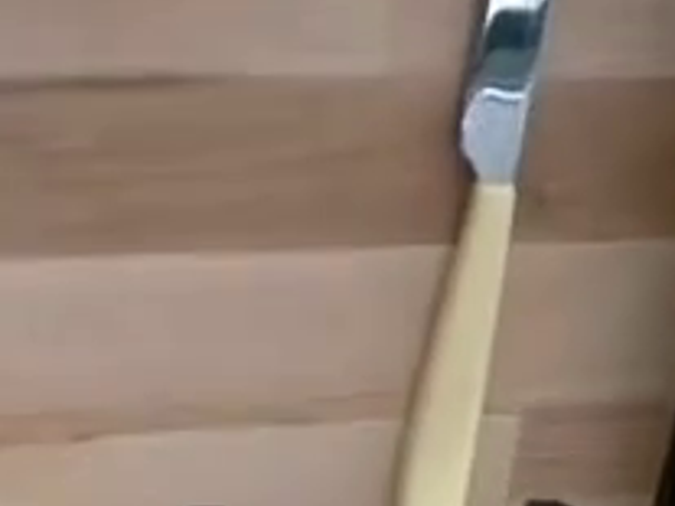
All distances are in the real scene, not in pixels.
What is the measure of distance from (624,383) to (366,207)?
100 millimetres

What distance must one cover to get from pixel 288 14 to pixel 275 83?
16mm

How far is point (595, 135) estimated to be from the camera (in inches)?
10.90

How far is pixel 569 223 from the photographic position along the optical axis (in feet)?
0.937

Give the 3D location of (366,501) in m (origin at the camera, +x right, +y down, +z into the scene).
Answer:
(0.008, 0.073, 0.309)

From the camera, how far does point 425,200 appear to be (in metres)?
0.273

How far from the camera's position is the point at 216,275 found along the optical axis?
0.877 feet

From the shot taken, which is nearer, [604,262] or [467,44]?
[467,44]

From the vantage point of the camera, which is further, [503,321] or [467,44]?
[503,321]

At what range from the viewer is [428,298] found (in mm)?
285

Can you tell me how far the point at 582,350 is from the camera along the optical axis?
0.998ft

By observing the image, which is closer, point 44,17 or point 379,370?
point 44,17

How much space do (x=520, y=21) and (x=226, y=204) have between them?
0.081m

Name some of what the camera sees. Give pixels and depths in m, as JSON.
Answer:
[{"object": "knife", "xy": [487, 200], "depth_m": 0.275}]

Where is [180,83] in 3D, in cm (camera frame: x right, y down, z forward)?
(-3.6, -3.8, 24.6)

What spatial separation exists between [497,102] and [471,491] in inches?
4.64

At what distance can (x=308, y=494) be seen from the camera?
30.3 centimetres

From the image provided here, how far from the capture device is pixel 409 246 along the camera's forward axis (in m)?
0.277
